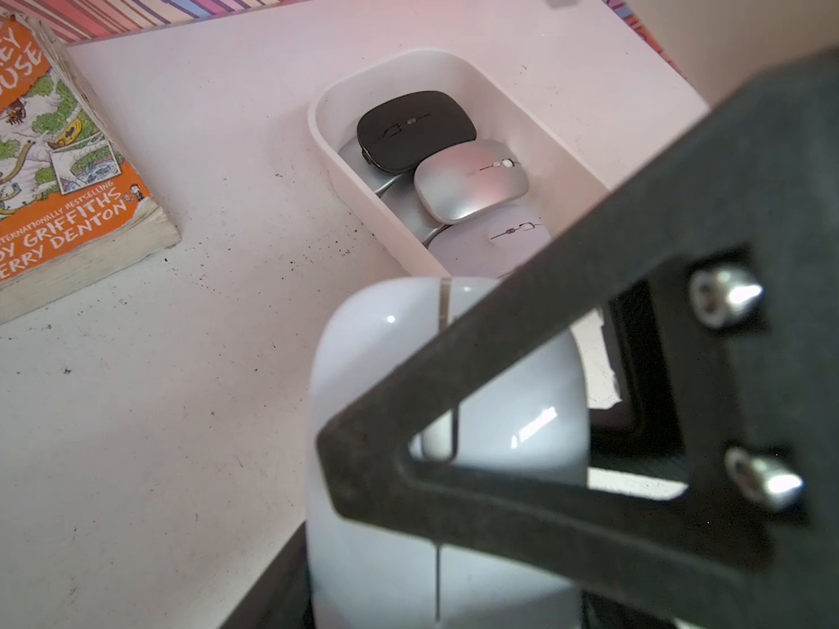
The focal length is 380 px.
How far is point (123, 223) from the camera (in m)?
0.254
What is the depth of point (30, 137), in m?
0.271
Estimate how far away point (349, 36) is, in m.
0.422
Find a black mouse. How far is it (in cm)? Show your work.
Pixel: (416, 124)
Edge pixels: (397, 97), (427, 157)
Size in pixels = √((427 - 397)² + (157 - 97)²) = 67 px
Physical size ≈ 5.8 cm
Depth = focal length × physical size / size in pixels = 380 × 5.8 / 67 = 32.9 cm
